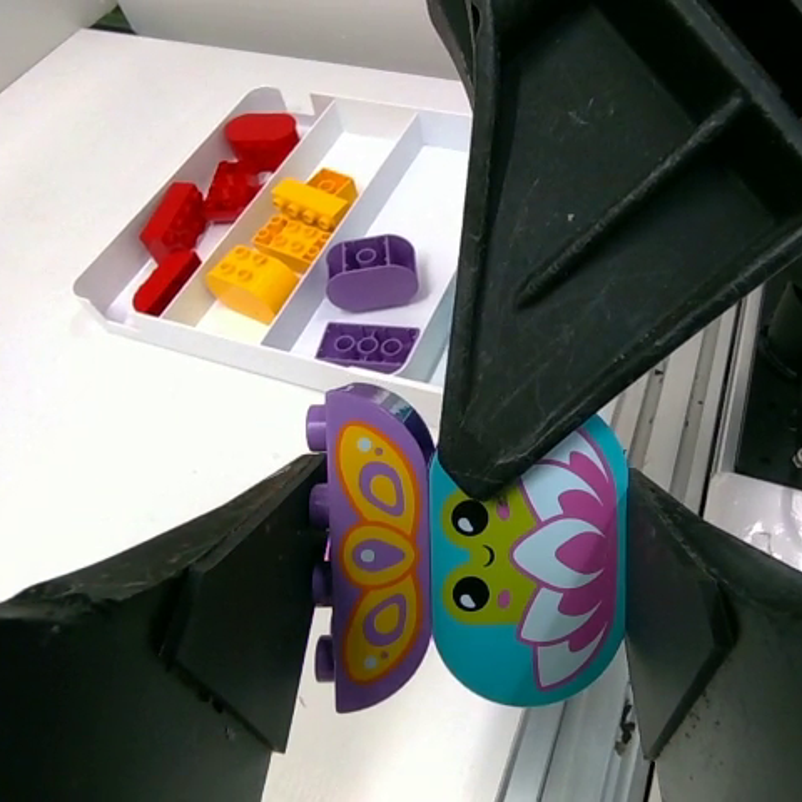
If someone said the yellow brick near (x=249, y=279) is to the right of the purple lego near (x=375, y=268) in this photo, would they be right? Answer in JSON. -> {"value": "no"}
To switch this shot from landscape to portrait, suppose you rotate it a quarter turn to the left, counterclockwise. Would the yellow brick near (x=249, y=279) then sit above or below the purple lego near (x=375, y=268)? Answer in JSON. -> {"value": "below"}
